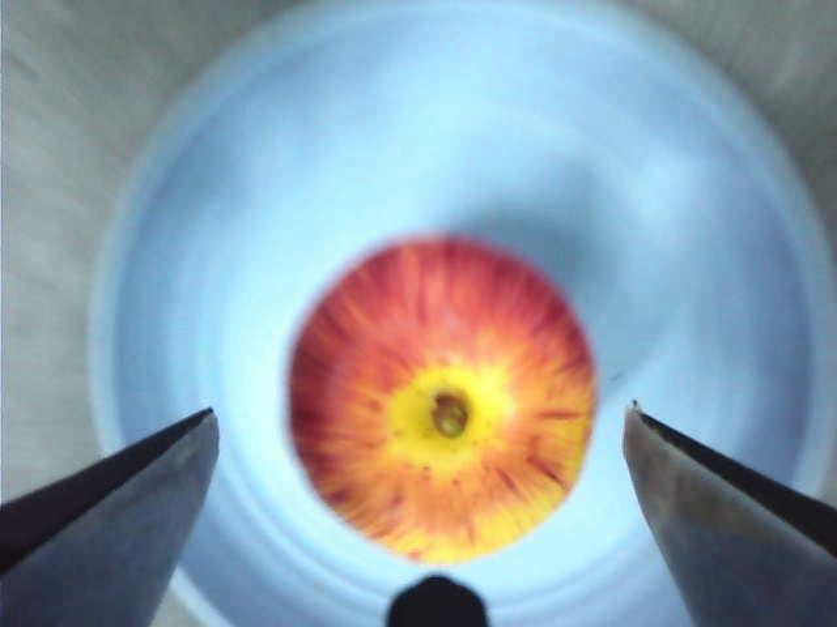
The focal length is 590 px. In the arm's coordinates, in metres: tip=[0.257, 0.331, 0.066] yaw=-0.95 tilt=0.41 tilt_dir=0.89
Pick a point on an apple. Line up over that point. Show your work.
Apple: pixel (444, 399)
Where the gripper would land: (428, 425)
Error right in the image ≈ 0.005 m
Error up in the image ≈ 0.009 m
Image right, in the arm's axes = (cos(yaw), sin(yaw)) = (cos(-0.95), sin(-0.95)) = (0.582, -0.813)
Image up, in the arm's axes = (-sin(yaw), cos(yaw)) = (0.813, 0.582)
Move = error right × image right + error up × image up = 0.005 × (0.582, -0.813) + 0.009 × (0.813, 0.582) = (0.010, 0.001) m
New position = tip + move = (0.257, 0.331) + (0.010, 0.001) = (0.267, 0.332) m
Length of the move = √(0.010² + 0.001²) = 0.010 m
Already lined up (within 0.02 m)? 0.010 < 0.02, so yes
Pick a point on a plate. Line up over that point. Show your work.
Plate: pixel (237, 171)
Where the gripper would land: (428, 425)
Error right in the image ≈ -0.069 m
Error up in the image ≈ 0.072 m
Image right, in the arm's axes = (cos(yaw), sin(yaw)) = (cos(-0.95), sin(-0.95)) = (0.582, -0.813)
Image up, in the arm's axes = (-sin(yaw), cos(yaw)) = (0.813, 0.582)
Move = error right × image right + error up × image up = -0.069 × (0.582, -0.813) + 0.072 × (0.813, 0.582) = (0.018, 0.098) m
New position = tip + move = (0.257, 0.331) + (0.018, 0.098) = (0.275, 0.429) m
Length of the move = √(0.018² + 0.098²) = 0.100 m
Already lined up (within 0.02 m)? 0.100 ≥ 0.02, so no
